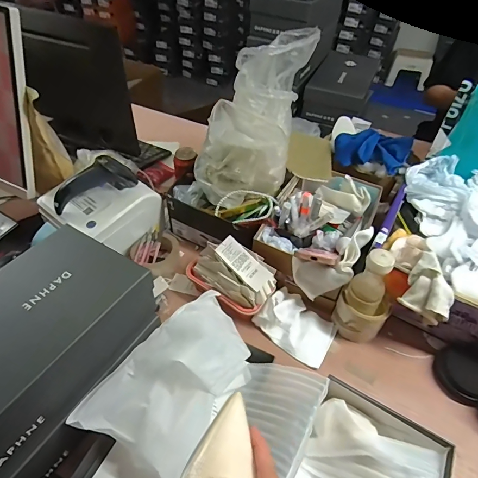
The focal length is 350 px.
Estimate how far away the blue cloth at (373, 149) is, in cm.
81.6
